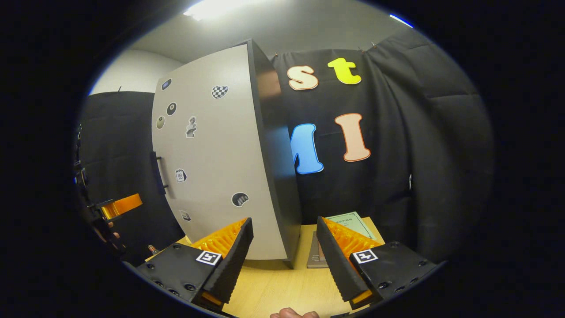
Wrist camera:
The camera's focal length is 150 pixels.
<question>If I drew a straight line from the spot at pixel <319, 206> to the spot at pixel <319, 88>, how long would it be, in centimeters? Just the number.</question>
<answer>59.1</answer>
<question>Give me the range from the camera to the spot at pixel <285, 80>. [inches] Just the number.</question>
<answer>21.4</answer>
